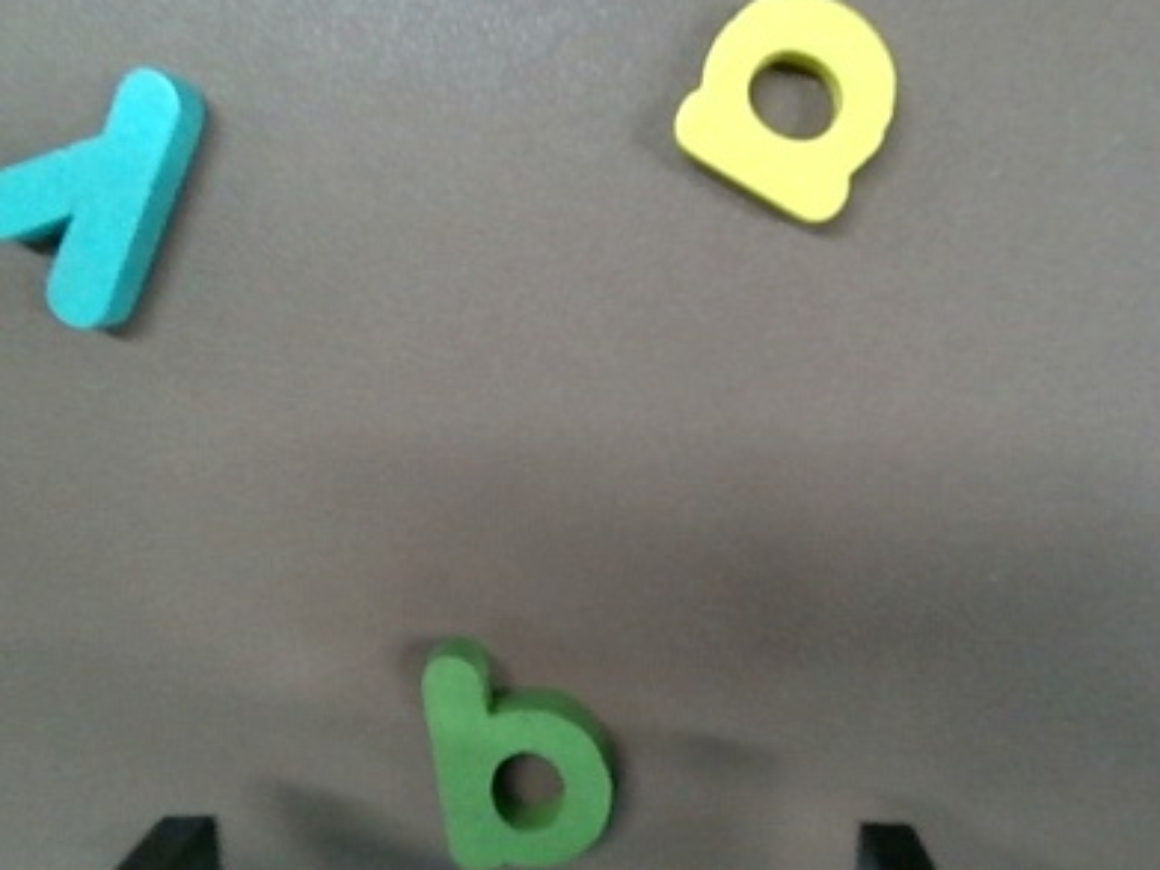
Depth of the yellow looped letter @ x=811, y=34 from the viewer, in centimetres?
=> Maybe 14.4 centimetres.
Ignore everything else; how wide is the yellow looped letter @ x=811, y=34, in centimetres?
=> It's about 2.4 centimetres across.
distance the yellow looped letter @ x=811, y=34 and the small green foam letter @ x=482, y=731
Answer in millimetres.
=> Just about 103 millimetres.
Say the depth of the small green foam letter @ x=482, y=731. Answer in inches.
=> That's 6.3 inches.
